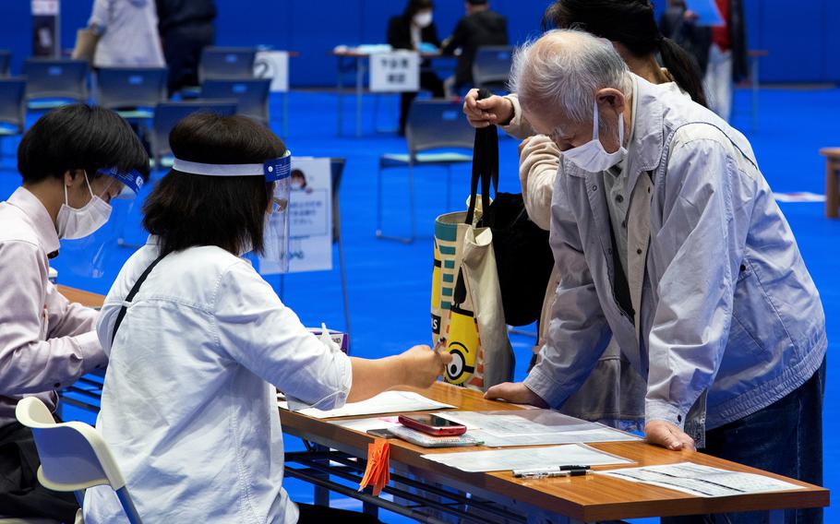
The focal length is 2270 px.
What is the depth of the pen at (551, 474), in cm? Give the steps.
Edge pixels: (513, 475), (590, 471)
Physical size across the line of sight ≈ 14.1 cm
Size in pixels = sqrt((590 - 513)^2 + (475 - 471)^2) = 77 px
Depth = focal length * physical size / size in pixels = 2270 * 14.1 / 77 = 415.7 cm
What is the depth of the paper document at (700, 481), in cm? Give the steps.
Edge pixels: (596, 471), (804, 488)
Physical size across the line of sight ≈ 37.8 cm
Size in pixels = sqrt((804 - 596)^2 + (488 - 471)^2) = 209 px
Depth = focal length * physical size / size in pixels = 2270 * 37.8 / 209 = 410.6 cm
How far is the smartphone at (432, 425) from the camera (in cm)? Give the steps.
Edge pixels: (399, 415), (463, 434)
Physical size across the line of sight ≈ 13.8 cm
Size in pixels = sqrt((463 - 399)^2 + (434 - 415)^2) = 67 px
Depth = focal length * physical size / size in pixels = 2270 * 13.8 / 67 = 467.6 cm
